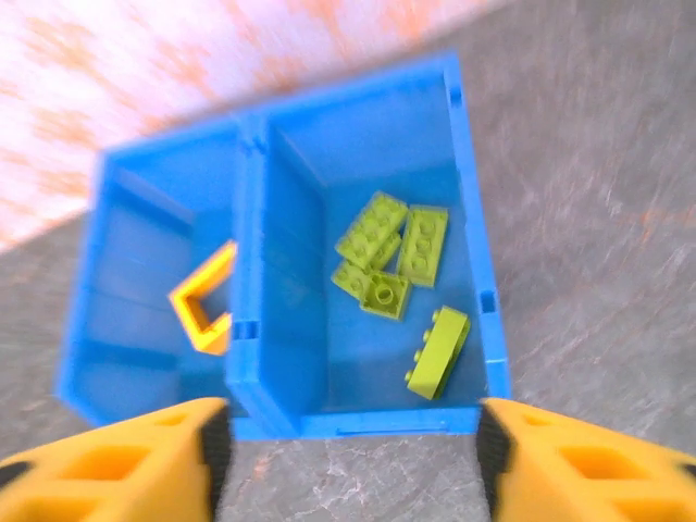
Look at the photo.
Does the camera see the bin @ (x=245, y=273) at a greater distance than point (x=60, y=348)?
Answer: no
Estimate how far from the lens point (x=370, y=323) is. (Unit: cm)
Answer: 35.4 centimeters
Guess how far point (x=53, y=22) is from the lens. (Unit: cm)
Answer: 34.0 centimeters
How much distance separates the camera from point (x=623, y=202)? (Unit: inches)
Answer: 12.8 inches
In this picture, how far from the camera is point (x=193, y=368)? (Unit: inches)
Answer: 15.6 inches
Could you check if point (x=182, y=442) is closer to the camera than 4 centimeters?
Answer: no
